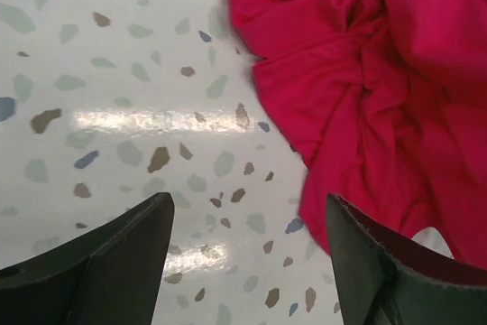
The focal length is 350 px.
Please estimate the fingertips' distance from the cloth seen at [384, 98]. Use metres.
0.22 m
